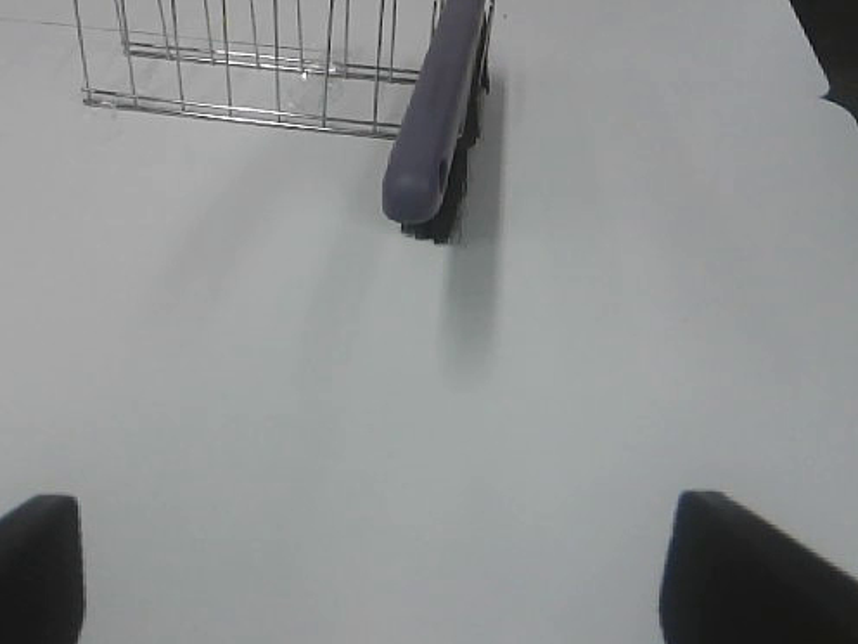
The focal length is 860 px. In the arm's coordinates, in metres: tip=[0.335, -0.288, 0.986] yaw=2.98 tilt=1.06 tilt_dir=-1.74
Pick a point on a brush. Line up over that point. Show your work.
Brush: pixel (435, 99)
Spot straight below the gripper: below the image
Offset right in the image ≈ 0.040 m
Offset up in the image ≈ 0.331 m
Image right, in the arm's axes = (cos(yaw), sin(yaw)) = (cos(2.98), sin(2.98)) = (-0.987, 0.161)
Image up, in the arm's axes = (-sin(yaw), cos(yaw)) = (-0.161, -0.987)
Move = offset right × image right + offset up × image up = 0.040 × (-0.987, 0.161) + 0.331 × (-0.161, -0.987) = (-0.093, -0.320) m
New position = tip + move = (0.335, -0.288) + (-0.093, -0.320) = (0.242, -0.608) m
Distance to move = √((-0.093)² + (-0.320)²) = 0.333 m
Lined up already (within 0.02 m)? 0.333 ≥ 0.02, so no
